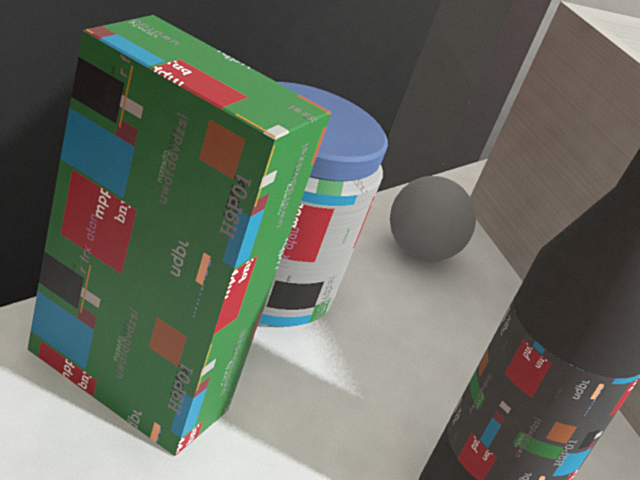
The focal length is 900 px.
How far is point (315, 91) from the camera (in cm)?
50.3
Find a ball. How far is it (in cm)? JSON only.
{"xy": [432, 218], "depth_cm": 57.6}
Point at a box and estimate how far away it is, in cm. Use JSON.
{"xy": [168, 224], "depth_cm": 35.8}
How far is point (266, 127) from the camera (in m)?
0.323
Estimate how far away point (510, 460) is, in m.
0.381
